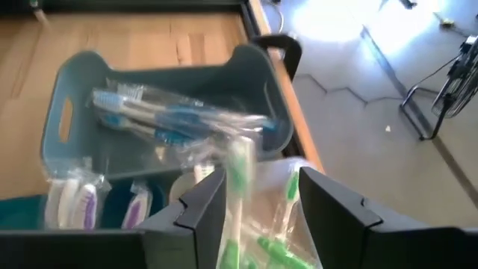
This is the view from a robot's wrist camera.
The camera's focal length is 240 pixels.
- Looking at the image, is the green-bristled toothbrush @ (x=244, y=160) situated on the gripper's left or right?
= left
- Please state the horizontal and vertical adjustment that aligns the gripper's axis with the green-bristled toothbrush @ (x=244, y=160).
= Left: 0.010m, down: 0.034m
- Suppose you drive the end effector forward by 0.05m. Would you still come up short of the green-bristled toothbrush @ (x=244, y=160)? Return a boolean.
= True
